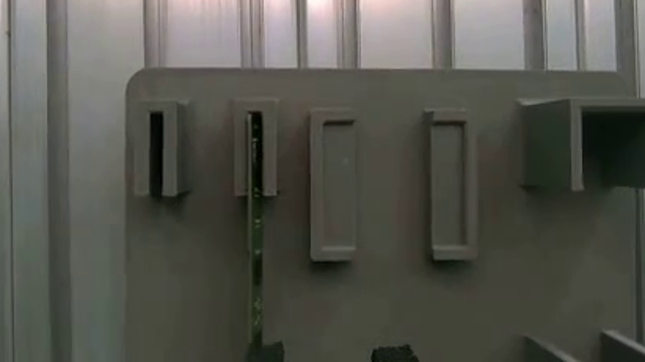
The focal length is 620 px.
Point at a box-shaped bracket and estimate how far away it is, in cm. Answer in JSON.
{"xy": [603, 140], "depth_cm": 24.8}
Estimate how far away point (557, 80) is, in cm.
25.5
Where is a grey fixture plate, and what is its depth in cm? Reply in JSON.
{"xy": [548, 271], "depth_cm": 25.2}
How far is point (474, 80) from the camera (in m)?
0.252
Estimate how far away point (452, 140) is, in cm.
24.3
